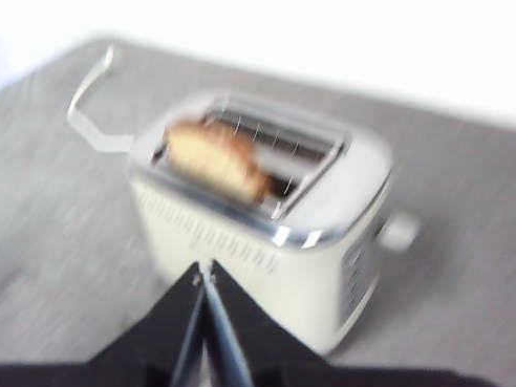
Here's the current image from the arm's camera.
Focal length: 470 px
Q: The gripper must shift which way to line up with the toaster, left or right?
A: It's right for the toaster.
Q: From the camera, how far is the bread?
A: 41.7 centimeters or so.
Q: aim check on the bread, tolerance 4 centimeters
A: No
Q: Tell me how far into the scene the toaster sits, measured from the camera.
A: Approximately 37.5 centimeters.
